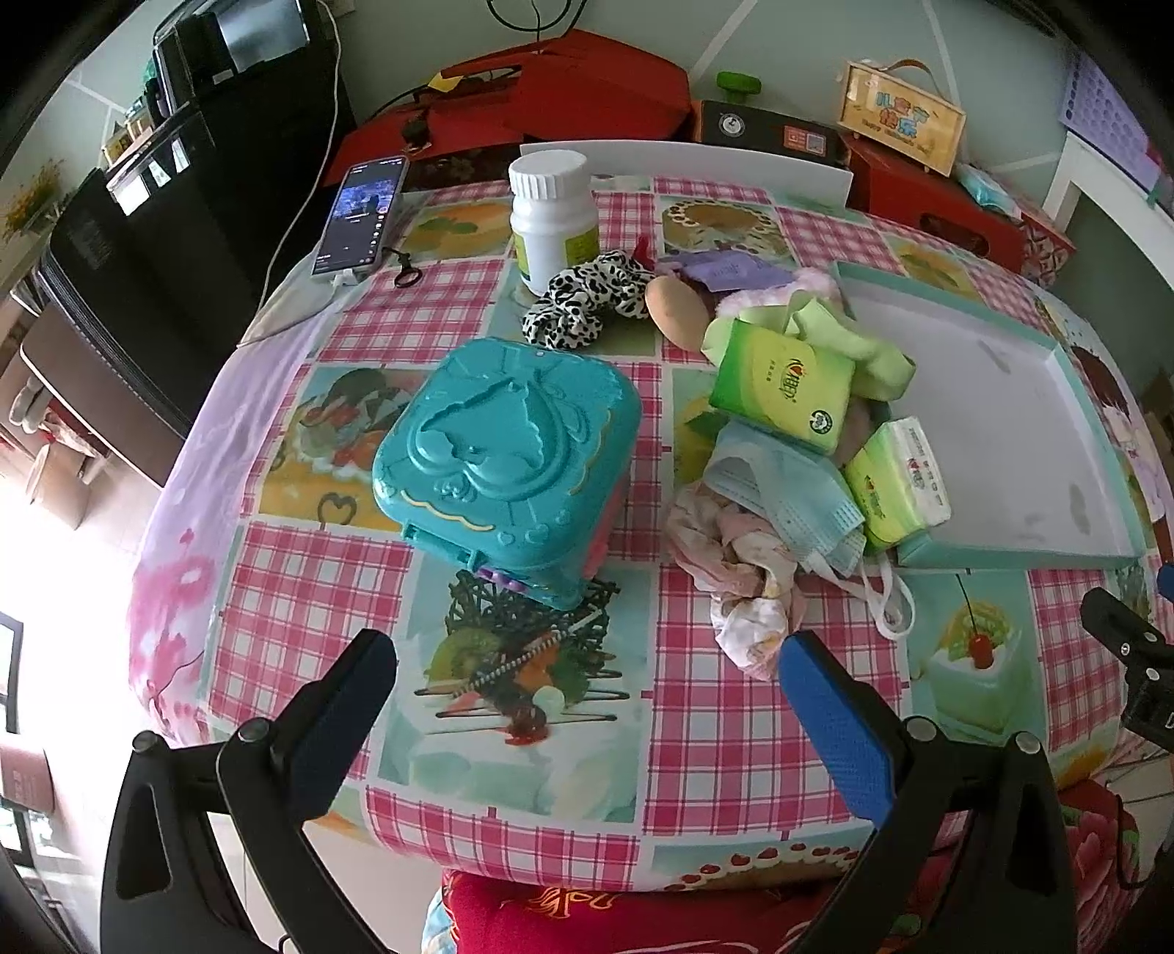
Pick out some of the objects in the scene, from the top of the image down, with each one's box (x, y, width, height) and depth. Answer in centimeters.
- white pill bottle: [508, 150, 91, 146]; 23.6 cm
- smartphone: [313, 156, 96, 119]; 33.8 cm
- leopard print scrunchie: [522, 251, 133, 99]; 24.9 cm
- green tissue pack: [710, 321, 145, 133]; 18.6 cm
- teal plastic toy box: [373, 338, 268, 271]; 13.1 cm
- green tissue pack: [842, 417, 110, 132]; 15.0 cm
- blue face mask: [703, 420, 212, 219]; 18.3 cm
- pink scrunchie: [666, 482, 140, 199]; 18.4 cm

